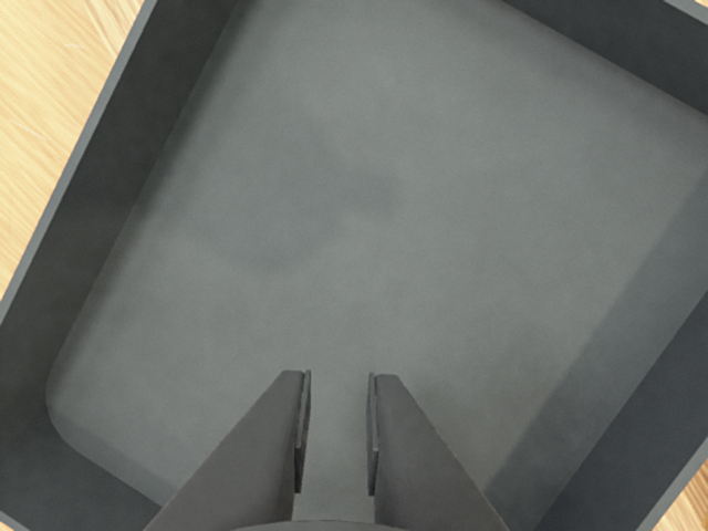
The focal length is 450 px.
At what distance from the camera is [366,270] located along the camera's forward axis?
0.17m

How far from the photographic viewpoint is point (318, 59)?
0.17 m

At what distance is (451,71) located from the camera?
0.537ft

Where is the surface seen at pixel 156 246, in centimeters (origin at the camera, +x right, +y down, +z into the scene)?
(-8.0, -0.8, 18.2)

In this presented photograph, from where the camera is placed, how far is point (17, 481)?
0.17 metres

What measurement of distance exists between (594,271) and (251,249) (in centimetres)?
13.0

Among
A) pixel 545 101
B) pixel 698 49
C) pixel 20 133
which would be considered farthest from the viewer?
pixel 20 133

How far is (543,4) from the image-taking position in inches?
5.86

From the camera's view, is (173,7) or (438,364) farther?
(438,364)

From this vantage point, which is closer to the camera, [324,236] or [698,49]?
[698,49]

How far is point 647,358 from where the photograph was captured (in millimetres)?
165

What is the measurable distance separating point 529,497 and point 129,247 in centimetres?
18.8

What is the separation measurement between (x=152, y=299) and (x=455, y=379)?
0.13 m

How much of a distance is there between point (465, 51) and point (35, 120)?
0.18 metres

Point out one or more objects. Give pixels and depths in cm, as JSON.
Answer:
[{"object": "tray", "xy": [376, 247], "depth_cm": 17.2}]

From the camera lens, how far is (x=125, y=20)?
0.585 feet

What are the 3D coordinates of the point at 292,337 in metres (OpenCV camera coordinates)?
(-0.025, 0.029, 0.179)

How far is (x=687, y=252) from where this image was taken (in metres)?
0.16
